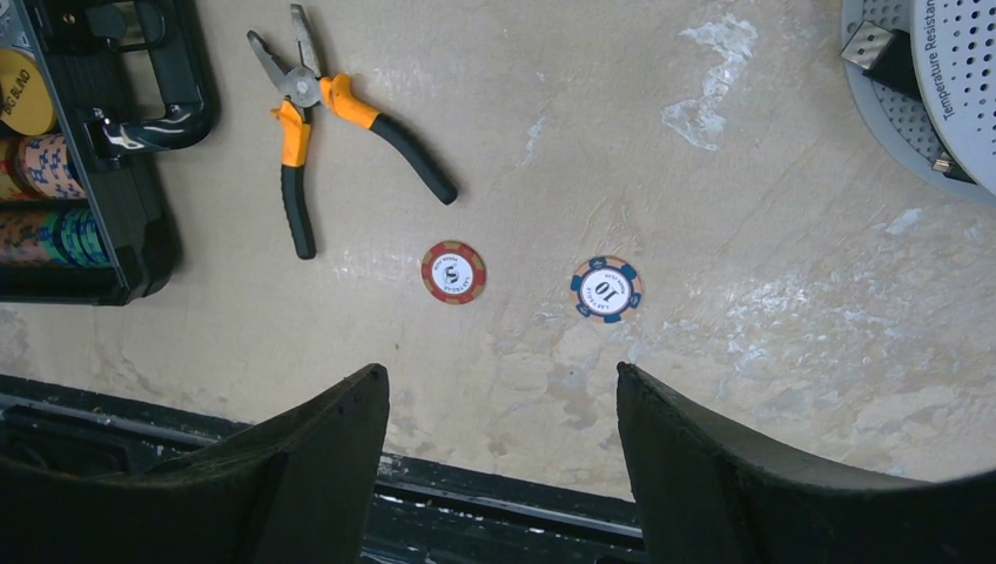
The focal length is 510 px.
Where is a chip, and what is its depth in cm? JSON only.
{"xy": [455, 275], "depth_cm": 31.0}
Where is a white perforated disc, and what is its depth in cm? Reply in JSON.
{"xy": [953, 34], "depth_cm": 16.5}
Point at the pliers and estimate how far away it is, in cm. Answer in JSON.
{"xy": [305, 88], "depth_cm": 27.8}
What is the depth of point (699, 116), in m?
0.250
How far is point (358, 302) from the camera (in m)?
0.335
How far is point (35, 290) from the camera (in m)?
0.336
